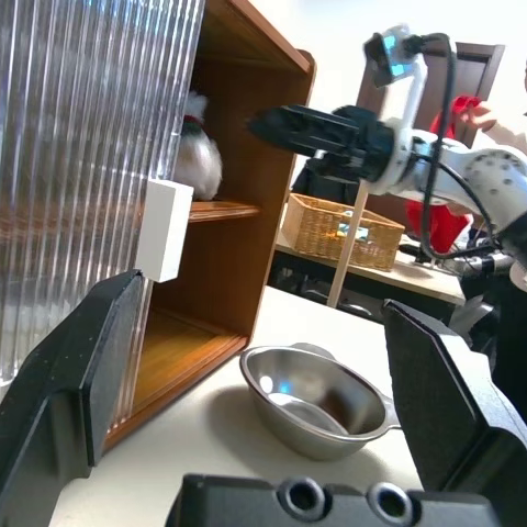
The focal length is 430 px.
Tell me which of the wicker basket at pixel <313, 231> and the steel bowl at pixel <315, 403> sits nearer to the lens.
steel bowl
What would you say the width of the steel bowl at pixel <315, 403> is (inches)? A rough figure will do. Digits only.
5
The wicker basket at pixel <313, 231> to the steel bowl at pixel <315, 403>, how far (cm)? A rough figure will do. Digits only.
74
